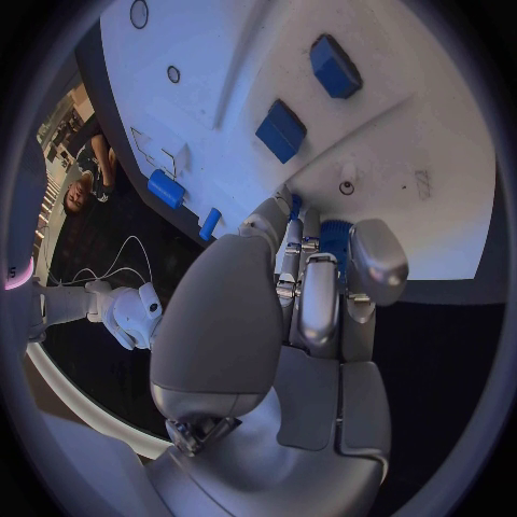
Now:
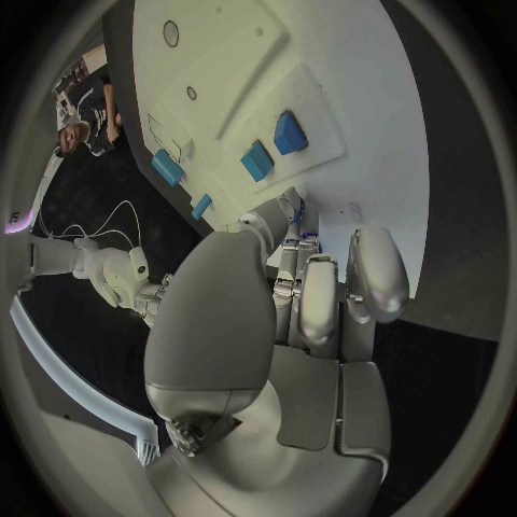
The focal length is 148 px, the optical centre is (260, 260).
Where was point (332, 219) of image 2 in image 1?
[389, 199]
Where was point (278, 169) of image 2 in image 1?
[312, 140]
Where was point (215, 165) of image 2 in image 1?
[220, 166]
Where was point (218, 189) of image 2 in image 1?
[226, 197]
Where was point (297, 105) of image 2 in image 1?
[338, 24]
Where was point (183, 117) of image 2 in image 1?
[170, 116]
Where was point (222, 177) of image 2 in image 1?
[230, 180]
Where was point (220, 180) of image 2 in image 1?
[228, 185]
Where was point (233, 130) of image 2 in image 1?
[236, 104]
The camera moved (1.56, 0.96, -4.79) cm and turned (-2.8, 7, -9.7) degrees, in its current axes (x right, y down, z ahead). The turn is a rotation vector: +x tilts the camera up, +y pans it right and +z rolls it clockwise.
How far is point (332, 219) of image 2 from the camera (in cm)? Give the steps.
In image 1: (389, 199)
Lens distortion: too large to triangulate
Depth by eye: about 13.7 cm
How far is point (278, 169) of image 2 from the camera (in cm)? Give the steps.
In image 1: (312, 140)
Lens distortion: too large to triangulate
Depth by eye: about 12.3 cm
